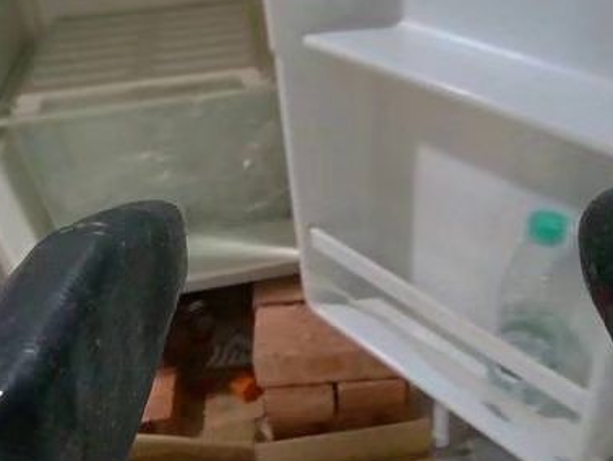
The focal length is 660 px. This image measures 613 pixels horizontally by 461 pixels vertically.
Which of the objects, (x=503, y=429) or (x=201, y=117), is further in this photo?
(x=201, y=117)

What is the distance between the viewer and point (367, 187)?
0.713 m

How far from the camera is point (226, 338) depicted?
1.107 m

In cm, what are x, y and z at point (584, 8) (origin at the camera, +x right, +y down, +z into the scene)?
(18.9, -15.0, 43.1)

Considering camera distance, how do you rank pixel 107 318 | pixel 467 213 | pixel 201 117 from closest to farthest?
pixel 107 318 < pixel 467 213 < pixel 201 117

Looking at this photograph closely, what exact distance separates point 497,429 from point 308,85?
359mm

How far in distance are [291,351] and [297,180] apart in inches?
11.28

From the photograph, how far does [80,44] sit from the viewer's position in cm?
88.9

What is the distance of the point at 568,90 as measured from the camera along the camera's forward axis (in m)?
0.440

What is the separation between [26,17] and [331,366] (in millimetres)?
649

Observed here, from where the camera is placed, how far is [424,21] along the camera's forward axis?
0.536 metres

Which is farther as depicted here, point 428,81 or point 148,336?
point 428,81

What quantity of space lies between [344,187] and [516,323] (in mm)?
220

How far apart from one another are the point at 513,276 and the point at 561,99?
0.220 meters

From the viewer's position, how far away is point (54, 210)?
0.910 metres

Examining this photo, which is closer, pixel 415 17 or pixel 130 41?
pixel 415 17

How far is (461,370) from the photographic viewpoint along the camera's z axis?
65.2 cm

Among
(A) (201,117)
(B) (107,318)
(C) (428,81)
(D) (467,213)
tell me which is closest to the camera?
(B) (107,318)

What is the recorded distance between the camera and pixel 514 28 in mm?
478

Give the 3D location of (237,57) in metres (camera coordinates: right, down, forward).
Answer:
(-0.088, -0.220, 0.838)

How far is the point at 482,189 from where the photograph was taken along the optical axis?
59.4 centimetres

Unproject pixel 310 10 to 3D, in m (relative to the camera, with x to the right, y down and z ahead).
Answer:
(0.003, -0.188, 0.558)

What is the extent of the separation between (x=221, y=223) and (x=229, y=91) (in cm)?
21.2
